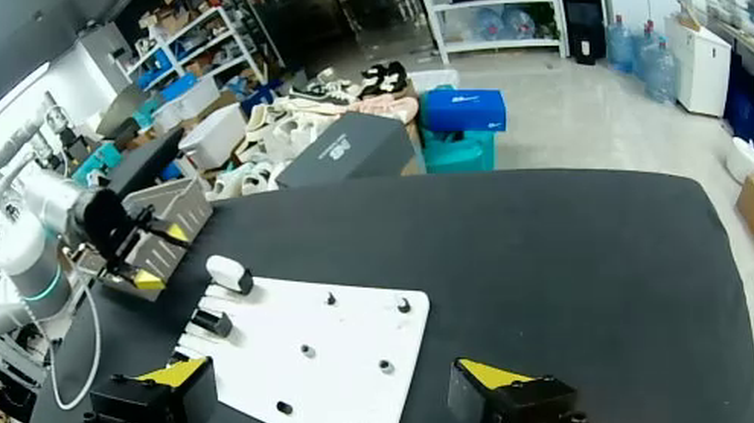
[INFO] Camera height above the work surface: 10.5 inches
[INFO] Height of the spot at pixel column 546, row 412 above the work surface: 7.1 inches
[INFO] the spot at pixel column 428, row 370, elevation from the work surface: 0.0 inches
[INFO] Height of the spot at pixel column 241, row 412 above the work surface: 0.0 inches
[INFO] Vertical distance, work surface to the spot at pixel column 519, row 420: 7.2 inches
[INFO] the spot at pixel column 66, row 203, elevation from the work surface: 8.8 inches
